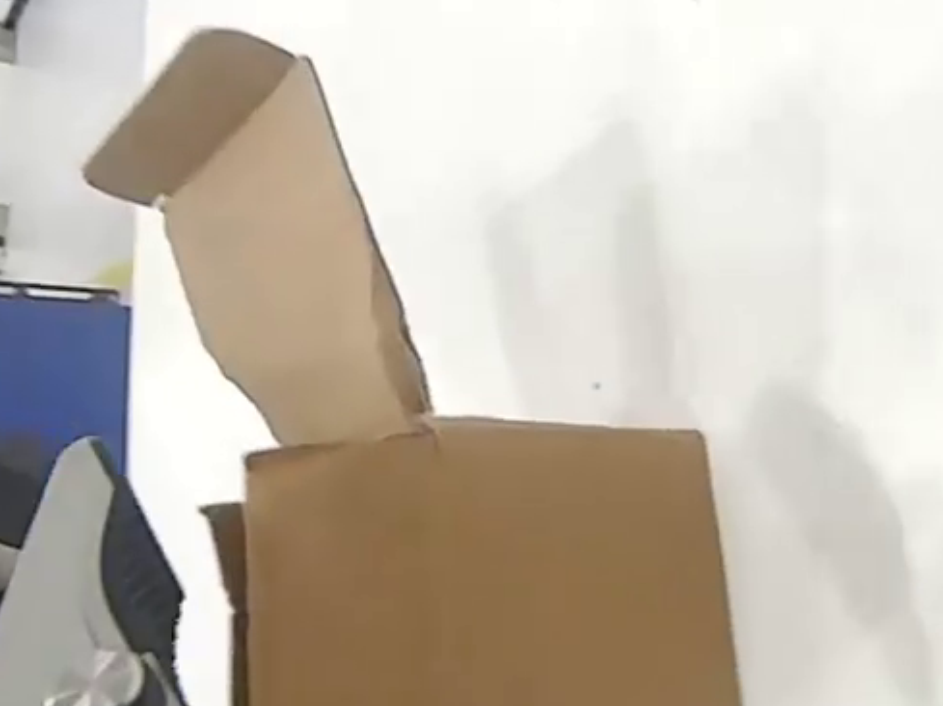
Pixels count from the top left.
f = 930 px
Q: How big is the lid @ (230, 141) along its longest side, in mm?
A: About 96 mm.
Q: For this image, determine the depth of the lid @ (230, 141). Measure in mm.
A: Roughly 214 mm from the viewpoint.
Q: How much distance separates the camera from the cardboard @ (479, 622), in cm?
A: I'd say 18.4 cm.
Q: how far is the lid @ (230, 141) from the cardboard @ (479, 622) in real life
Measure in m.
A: Straight line: 0.124 m.
